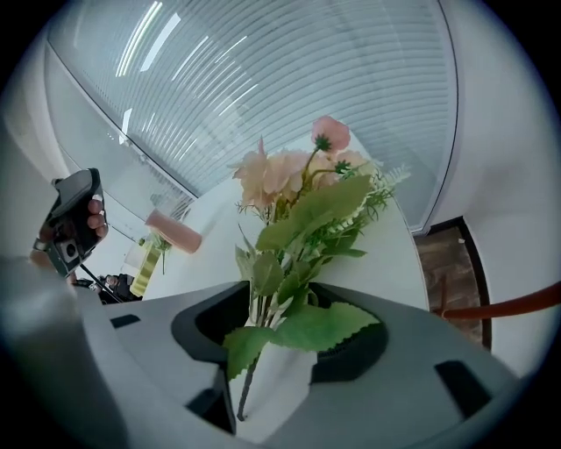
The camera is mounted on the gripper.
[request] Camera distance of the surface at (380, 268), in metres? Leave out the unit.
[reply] 0.097
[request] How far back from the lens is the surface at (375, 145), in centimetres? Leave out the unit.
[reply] 31.4
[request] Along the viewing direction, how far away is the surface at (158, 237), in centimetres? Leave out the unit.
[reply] 42.8
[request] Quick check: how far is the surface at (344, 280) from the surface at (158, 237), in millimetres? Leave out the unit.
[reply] 632
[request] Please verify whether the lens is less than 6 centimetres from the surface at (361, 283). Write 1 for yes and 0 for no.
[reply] 0
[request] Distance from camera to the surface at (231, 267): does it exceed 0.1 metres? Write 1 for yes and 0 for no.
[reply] 1
